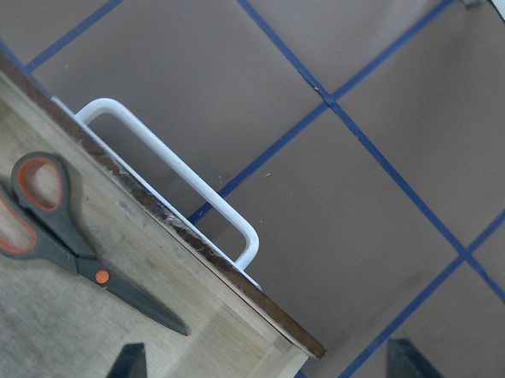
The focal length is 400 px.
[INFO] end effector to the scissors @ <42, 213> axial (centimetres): 14
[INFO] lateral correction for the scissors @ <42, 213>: left
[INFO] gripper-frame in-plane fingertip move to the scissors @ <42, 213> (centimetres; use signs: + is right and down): [-16, -4]
